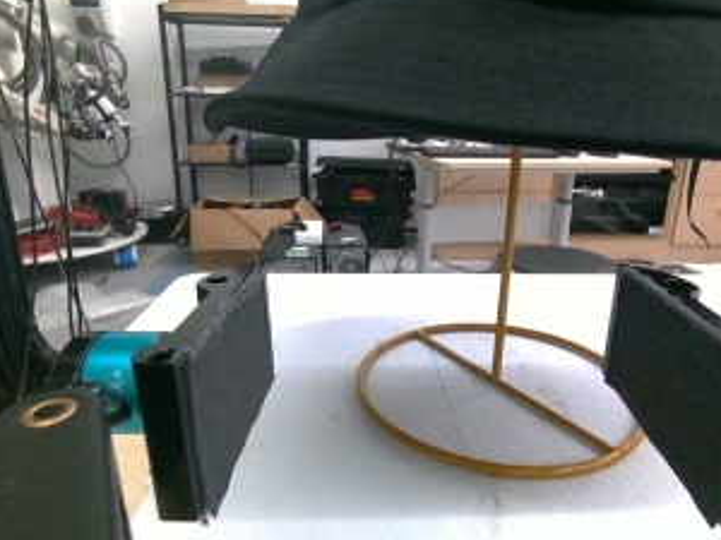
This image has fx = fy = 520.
Less than 20 ft between the lens and the surface at (361,205)? True or false?
=> true
Looking at this photo, is the hat located at (551,58) farther from the camera than the surface at (539,514)? True or false?
=> false
distance the hat located at (551,58) and the surface at (361,205)
Tell me briefly.
=> Around 8.9 ft.
For my depth test, please say which of the surface at (92,164) and the surface at (638,37) is the farther object. Tell me briefly.
=> Looks like the surface at (92,164).
the surface at (279,18) or the surface at (477,157) nearer to camera
Answer in a sentence.
=> I'd say the surface at (477,157).
